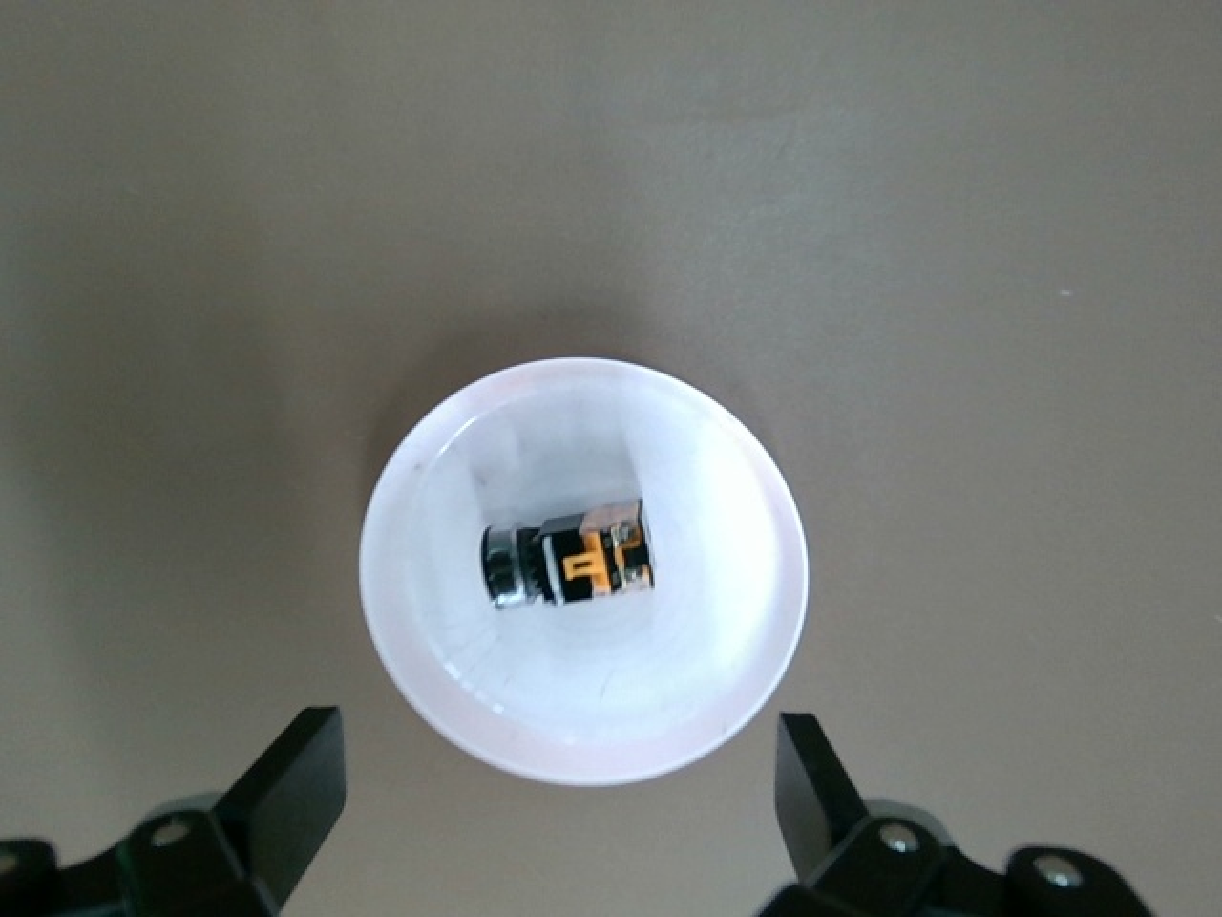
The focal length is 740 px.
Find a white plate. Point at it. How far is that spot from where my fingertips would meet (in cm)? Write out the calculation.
Where the fingertips would meet: at (566, 730), depth: about 16.4 cm
White plate: at (617, 688), depth: about 32.9 cm
Ahead = object depth - fingertip depth = 32.9 - 16.4 = 16.5 cm
Right of the fingertips: about 1.2 cm
Down from the fingertips: about 4.1 cm
Distance = sqrt(ahead^2 + right^2 + down^2) = sqrt(16.5^2 + 1.2^2 + 4.1^2) = 17.0 cm
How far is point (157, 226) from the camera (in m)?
0.303
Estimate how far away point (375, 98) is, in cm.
28.9
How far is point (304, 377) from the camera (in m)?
0.313
